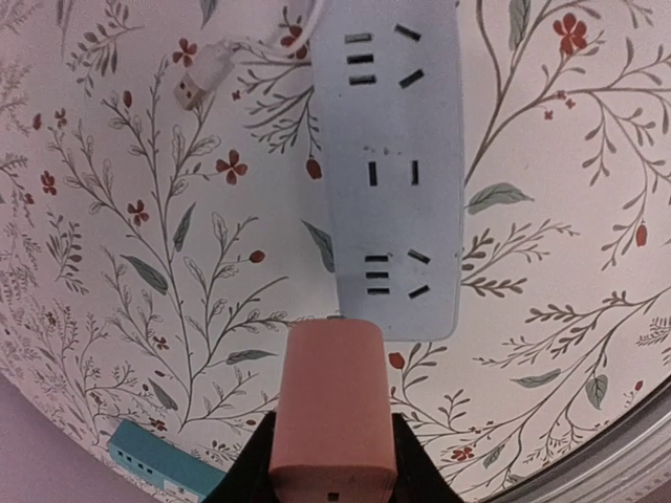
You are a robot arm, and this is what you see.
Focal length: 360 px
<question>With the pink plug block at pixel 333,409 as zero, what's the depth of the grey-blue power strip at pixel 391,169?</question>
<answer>3.6 centimetres more distance.</answer>
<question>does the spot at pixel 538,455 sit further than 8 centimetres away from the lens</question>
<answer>Yep.</answer>
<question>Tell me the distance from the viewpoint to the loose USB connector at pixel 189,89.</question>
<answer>Looks like 12.8 centimetres.</answer>
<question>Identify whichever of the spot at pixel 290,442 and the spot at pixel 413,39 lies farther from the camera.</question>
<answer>My answer is the spot at pixel 413,39.</answer>
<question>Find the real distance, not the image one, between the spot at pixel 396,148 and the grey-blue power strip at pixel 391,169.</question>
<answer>It's about 0.7 centimetres.</answer>
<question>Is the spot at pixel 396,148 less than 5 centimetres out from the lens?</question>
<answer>Nope.</answer>
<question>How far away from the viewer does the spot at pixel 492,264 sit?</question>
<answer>It's about 14.0 centimetres away.</answer>
